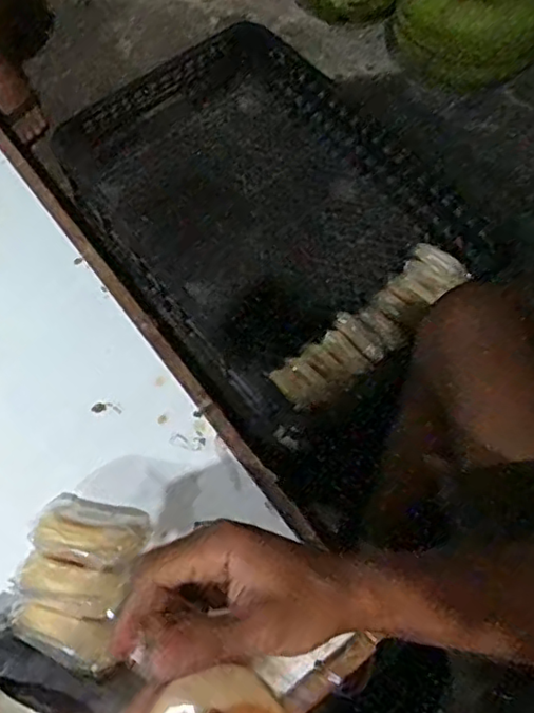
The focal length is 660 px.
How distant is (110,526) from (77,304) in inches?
10.33

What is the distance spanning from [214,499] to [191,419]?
0.082 m

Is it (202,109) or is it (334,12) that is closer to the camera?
(202,109)

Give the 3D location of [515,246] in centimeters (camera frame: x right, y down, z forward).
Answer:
(37.2, -16.6, 101.1)

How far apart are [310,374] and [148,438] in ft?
0.930

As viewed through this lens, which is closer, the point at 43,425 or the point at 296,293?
the point at 43,425

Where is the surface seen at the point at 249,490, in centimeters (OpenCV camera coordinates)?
(-1.8, 12.9, 64.9)

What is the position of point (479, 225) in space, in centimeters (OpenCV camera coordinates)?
(32.2, -20.0, 101.7)

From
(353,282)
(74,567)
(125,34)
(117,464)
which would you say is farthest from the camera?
(125,34)

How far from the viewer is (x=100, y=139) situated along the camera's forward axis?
109.1 cm

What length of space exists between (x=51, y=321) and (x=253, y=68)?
0.584m

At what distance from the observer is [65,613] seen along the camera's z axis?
52.9cm

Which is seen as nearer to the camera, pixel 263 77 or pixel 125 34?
pixel 263 77

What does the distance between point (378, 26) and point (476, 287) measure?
826 millimetres

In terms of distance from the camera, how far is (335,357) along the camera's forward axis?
896 millimetres

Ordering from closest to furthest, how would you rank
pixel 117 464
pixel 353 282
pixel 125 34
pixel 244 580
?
pixel 244 580, pixel 117 464, pixel 353 282, pixel 125 34

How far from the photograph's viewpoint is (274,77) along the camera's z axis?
1046 mm

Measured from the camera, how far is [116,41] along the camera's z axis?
3.950 ft

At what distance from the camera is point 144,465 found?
25.62 inches

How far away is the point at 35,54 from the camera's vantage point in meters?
1.185

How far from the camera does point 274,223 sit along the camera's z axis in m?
1.112

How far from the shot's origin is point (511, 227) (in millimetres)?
994

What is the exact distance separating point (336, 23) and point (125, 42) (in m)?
0.420
